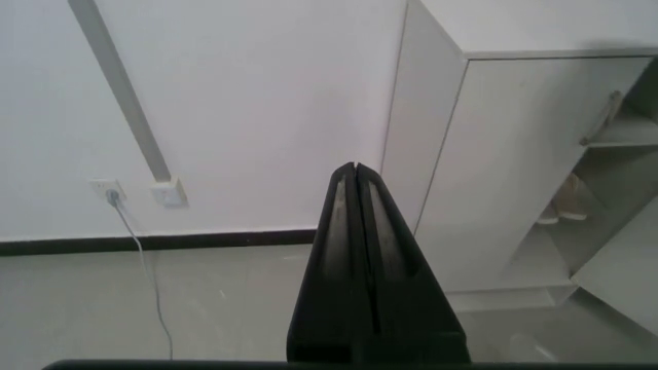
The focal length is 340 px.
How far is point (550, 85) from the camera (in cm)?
39.8
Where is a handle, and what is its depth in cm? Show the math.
Location: (615, 99)
Opposite edges: (586, 146), (621, 92)
Size in the image = sqrt((621 - 586)^2 + (146 - 92)^2) = 64 px
Real size: about 8.1 cm
Distance from the camera = focal length * real size / size in the image = 340 * 8.1 / 64 = 43.0 cm
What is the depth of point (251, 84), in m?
0.66
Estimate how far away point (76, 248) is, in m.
0.99
